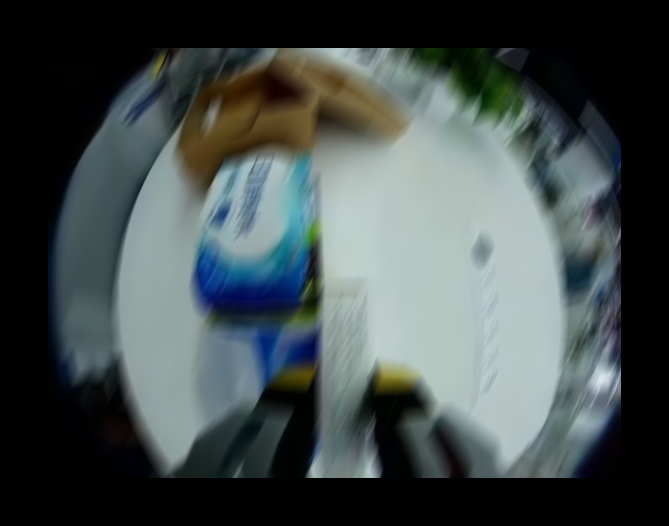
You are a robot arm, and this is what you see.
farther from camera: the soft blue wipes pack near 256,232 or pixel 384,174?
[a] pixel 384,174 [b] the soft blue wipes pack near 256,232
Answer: [a] pixel 384,174
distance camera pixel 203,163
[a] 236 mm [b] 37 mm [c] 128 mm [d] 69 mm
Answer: [c] 128 mm
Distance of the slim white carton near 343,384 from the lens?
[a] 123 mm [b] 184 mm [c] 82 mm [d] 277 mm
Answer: [c] 82 mm
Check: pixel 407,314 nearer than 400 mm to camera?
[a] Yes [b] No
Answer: [a] Yes
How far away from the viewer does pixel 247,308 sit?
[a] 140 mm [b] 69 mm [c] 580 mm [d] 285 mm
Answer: [a] 140 mm
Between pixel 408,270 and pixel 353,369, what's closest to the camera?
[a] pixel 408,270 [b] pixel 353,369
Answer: [b] pixel 353,369
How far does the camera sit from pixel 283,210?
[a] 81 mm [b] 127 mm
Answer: [b] 127 mm
